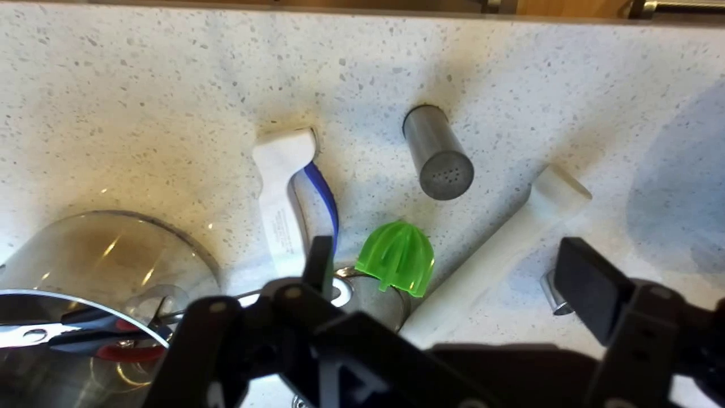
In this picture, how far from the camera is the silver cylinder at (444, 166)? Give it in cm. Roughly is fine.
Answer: Around 23 cm
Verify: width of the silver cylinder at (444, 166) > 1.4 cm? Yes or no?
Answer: Yes
